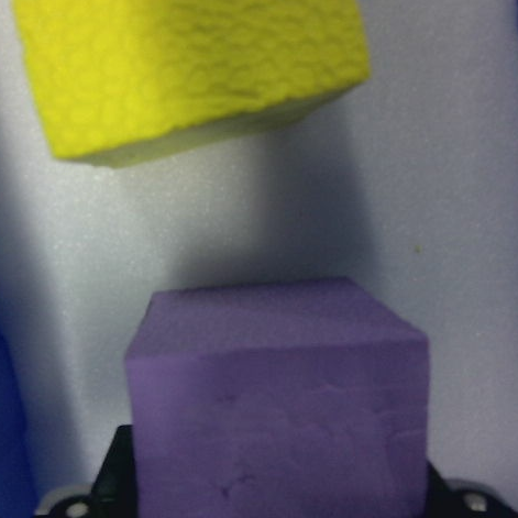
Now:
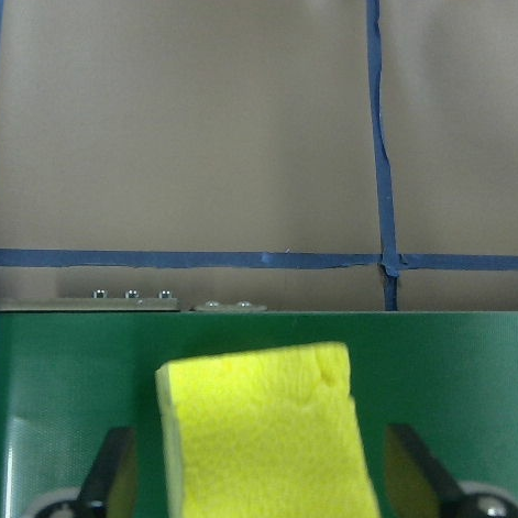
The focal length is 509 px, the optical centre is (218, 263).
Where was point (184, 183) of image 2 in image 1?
out of view
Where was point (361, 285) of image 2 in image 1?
out of view
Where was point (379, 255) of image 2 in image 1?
out of view
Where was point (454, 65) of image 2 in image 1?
out of view
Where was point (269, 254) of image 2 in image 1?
out of view
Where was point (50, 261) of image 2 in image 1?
out of view
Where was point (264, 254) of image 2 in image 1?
out of view
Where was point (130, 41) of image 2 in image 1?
out of view
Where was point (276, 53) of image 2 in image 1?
out of view
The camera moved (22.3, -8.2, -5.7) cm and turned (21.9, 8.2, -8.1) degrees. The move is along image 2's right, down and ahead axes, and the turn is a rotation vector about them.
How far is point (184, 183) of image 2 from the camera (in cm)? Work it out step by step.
Same point in image 1: out of view, so can't triangulate
Estimated depth ≈ 30.2 cm
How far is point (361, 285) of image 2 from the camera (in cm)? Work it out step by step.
Same point in image 1: out of view, so can't triangulate
Estimated depth ≈ 30.4 cm
